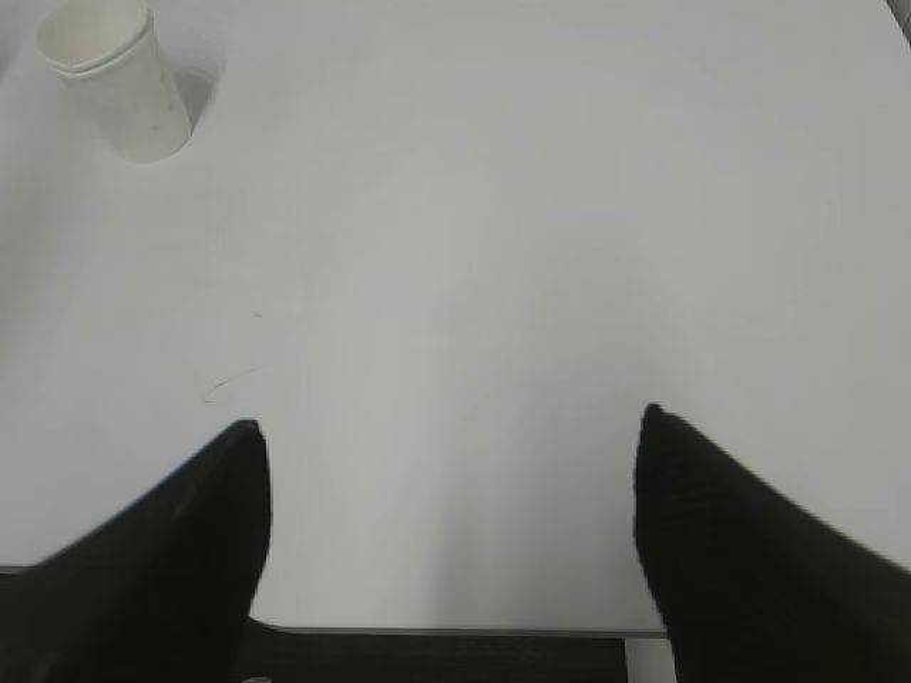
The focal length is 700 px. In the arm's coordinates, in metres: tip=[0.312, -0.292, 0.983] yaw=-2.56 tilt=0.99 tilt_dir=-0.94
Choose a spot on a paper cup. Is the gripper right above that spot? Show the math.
Paper cup: pixel (116, 80)
Where the gripper would land: (481, 642)
Error right in the picture: about -0.205 m
Error up in the picture: about 0.302 m
Picture right, in the arm's axes = (cos(yaw), sin(yaw)) = (cos(-2.56), sin(-2.56)) = (-0.836, -0.549)
Picture up, in the arm's axes = (-sin(yaw), cos(yaw)) = (0.549, -0.836)
Move = error right * picture right + error up * picture up = -0.205 * (-0.836, -0.549) + 0.302 * (0.549, -0.836) = (0.337, -0.140) m
Target = tip + move = (0.312, -0.292) + (0.337, -0.140) = (0.649, -0.432) m
Distance to move = sqrt(0.337^2 + (-0.140)^2) = 0.365 m
Lined up (within 0.02 m)? 0.365 >= 0.02, so no
